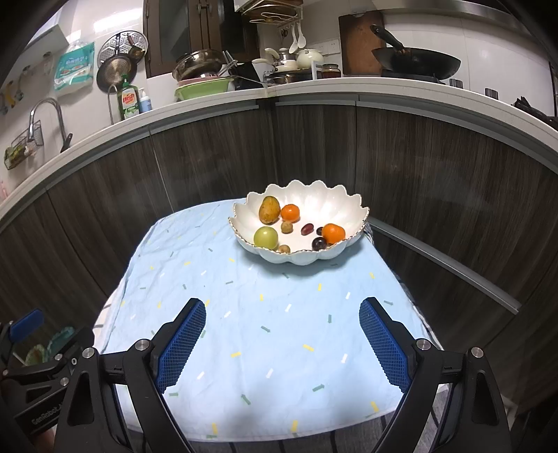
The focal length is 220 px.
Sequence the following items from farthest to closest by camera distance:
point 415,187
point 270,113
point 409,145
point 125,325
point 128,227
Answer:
point 270,113 > point 128,227 > point 415,187 > point 409,145 > point 125,325

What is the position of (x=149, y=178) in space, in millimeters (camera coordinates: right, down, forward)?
(-416, -192, 563)

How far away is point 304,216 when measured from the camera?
0.52 meters

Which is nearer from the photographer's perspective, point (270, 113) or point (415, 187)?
point (415, 187)

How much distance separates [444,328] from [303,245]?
53.1cm

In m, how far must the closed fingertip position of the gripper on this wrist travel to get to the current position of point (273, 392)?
0.17

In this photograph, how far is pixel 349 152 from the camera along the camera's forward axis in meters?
0.54

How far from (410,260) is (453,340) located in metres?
0.32

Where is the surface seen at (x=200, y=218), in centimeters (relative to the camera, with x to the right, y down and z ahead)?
(-22.9, -5.8, 56.9)

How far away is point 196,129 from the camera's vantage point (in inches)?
23.11

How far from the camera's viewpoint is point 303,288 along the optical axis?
0.35 meters

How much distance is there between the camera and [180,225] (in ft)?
1.79

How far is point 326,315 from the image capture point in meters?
0.30

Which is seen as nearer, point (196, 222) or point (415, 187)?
point (415, 187)

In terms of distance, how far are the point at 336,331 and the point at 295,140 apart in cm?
62.8

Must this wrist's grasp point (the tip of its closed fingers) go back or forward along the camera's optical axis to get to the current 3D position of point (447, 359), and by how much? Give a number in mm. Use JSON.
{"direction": "back", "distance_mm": 73}

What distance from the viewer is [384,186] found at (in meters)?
0.50

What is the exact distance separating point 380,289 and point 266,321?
18.8 centimetres

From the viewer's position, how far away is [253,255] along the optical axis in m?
0.43

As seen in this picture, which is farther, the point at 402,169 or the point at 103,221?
the point at 103,221

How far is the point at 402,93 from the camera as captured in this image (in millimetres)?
315

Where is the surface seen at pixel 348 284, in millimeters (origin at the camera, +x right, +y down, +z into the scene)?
(110, 75, 339)

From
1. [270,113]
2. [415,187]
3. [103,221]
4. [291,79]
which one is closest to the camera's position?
[415,187]

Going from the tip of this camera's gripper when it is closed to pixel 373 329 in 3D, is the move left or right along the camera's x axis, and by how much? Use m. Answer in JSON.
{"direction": "right", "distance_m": 0.043}

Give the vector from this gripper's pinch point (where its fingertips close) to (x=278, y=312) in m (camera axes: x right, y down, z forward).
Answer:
(-0.006, 0.075, 0.184)

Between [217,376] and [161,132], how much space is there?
64.8 centimetres

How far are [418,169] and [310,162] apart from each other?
0.37 metres
